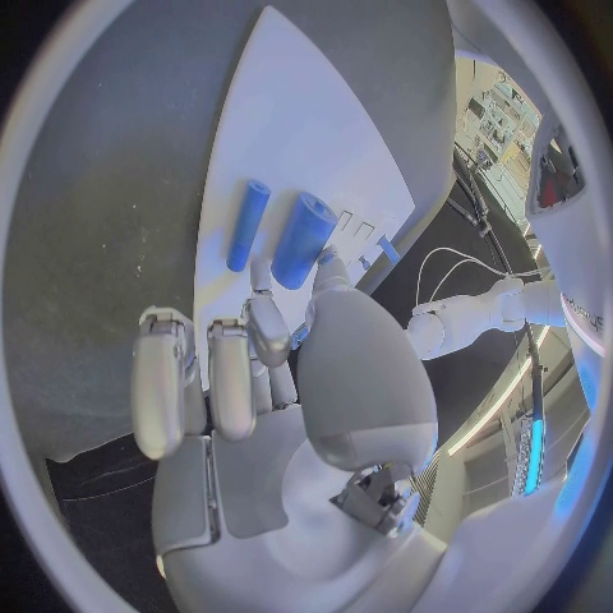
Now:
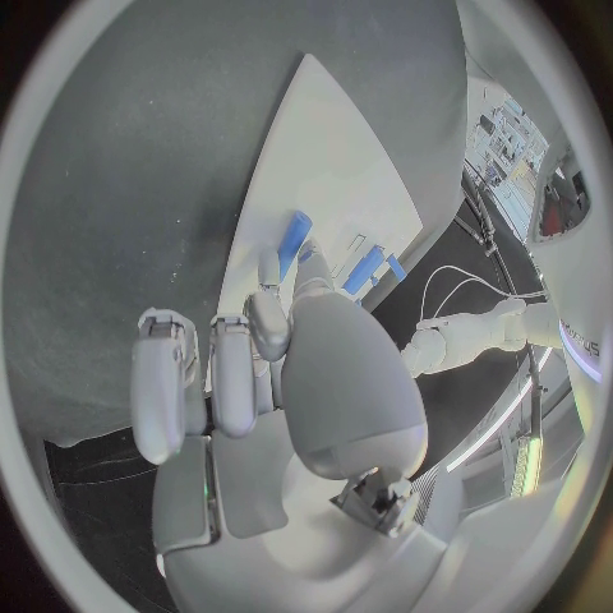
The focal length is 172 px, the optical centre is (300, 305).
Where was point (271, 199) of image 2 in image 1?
[237, 172]
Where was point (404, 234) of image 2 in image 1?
[395, 214]
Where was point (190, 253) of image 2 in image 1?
[153, 242]
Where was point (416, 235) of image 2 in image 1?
[409, 216]
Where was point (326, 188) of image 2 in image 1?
[302, 157]
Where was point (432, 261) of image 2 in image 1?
[426, 243]
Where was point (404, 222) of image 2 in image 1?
[395, 201]
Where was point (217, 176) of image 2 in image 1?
[172, 151]
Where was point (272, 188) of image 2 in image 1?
[237, 159]
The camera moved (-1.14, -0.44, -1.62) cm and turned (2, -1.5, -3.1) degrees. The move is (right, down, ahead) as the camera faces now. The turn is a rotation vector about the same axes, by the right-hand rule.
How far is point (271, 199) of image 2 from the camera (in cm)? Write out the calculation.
Same point in image 1: (237, 172)
Lens distortion: too large to triangulate
Depth ≈ 10.0 cm
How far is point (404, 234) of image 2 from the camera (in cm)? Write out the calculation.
Same point in image 1: (395, 214)
Lens distortion: too large to triangulate
Depth ≈ 27.8 cm
